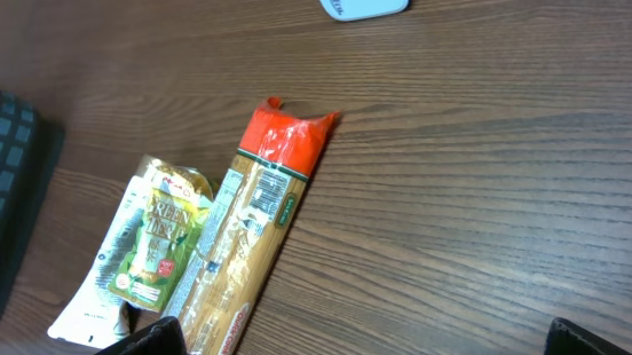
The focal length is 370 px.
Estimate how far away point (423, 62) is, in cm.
33.2
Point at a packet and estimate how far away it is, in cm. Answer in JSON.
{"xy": [283, 140], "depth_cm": 33.0}
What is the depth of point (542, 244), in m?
0.25
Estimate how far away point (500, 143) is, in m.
0.28
